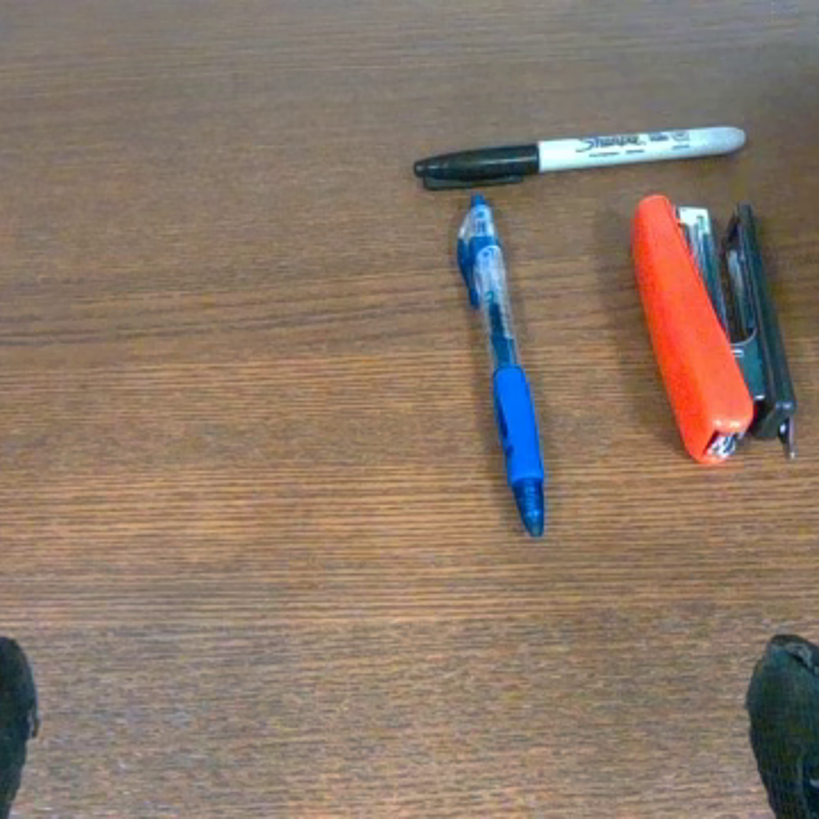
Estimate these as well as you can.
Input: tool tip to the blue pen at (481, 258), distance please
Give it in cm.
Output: The blue pen at (481, 258) is 20.0 centimetres away.
